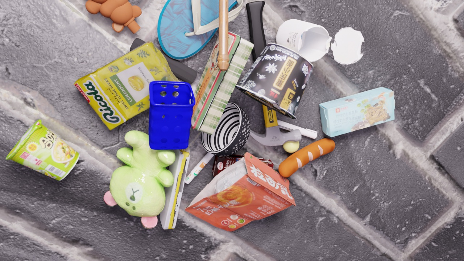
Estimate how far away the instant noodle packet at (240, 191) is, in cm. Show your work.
Opposite edges: (185, 210), (294, 202)
Real span: about 26.5 cm
Apparent span = sqrt((294 - 185)^2 + (210 - 202)^2) = 109 px
Focal length: about 330 px
Distance from the camera = focal length * real span / apparent span = 330 * 26.5 / 109 = 80.2 cm
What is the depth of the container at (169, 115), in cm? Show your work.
Opposite edges: (171, 81), (171, 150)
Real span: about 13.8 cm
Apparent span = 150 - 81 = 69 px
Distance from the camera = focal length * real span / apparent span = 330 * 13.8 / 69 = 66.0 cm
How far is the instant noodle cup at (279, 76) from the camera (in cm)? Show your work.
Opposite edges: (235, 86), (295, 116)
Real span: about 13.5 cm
Apparent span = sqrt((295 - 235)^2 + (116 - 86)^2) = 67 px
Distance from the camera = focal length * real span / apparent span = 330 * 13.5 / 67 = 66.5 cm
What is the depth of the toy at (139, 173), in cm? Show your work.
Opposite edges: (140, 131), (112, 206)
Real span: about 18.0 cm
Apparent span = sqrt((140 - 112)^2 + (206 - 131)^2) = 80 px
Distance from the camera = focal length * real span / apparent span = 330 * 18.0 / 80 = 74.2 cm
